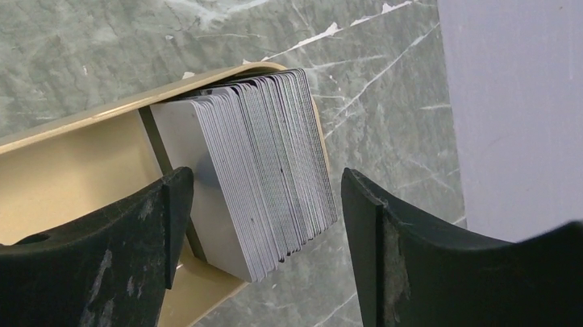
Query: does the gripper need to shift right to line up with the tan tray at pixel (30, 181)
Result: no
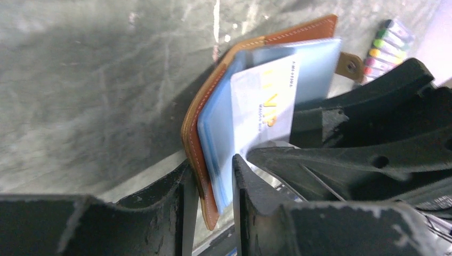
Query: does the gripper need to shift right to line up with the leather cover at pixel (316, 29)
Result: yes
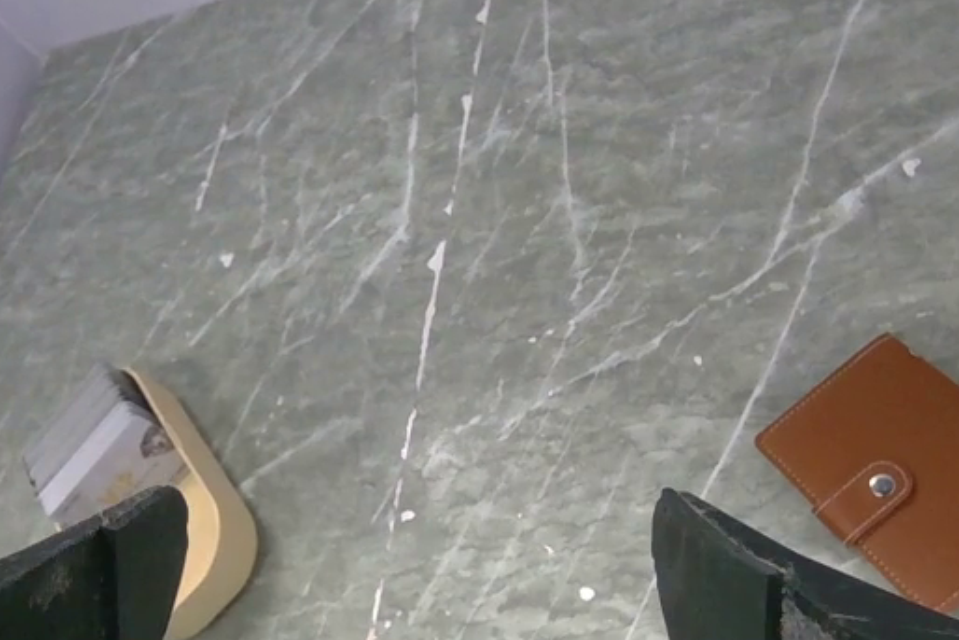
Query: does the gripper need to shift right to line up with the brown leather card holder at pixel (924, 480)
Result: yes
